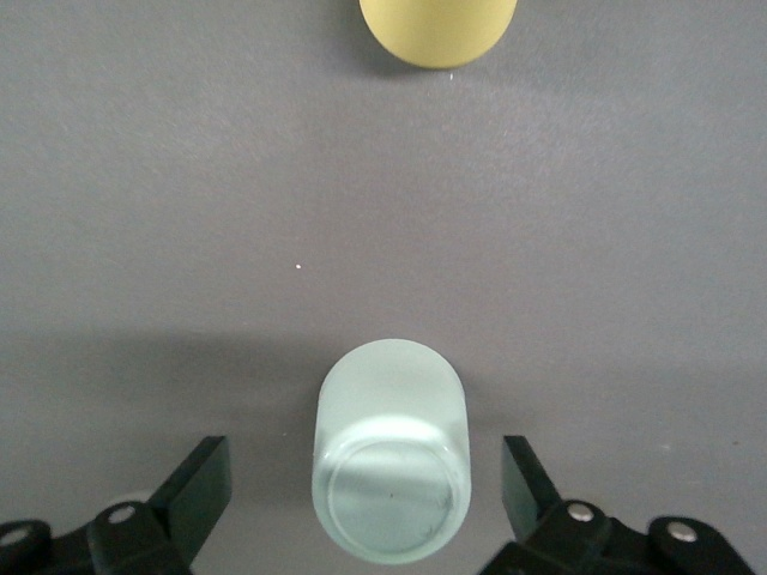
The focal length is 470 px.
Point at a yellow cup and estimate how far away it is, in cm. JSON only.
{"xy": [427, 32], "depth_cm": 19.9}
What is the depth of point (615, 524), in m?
0.109
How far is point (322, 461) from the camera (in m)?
0.156
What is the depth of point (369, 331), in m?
0.238
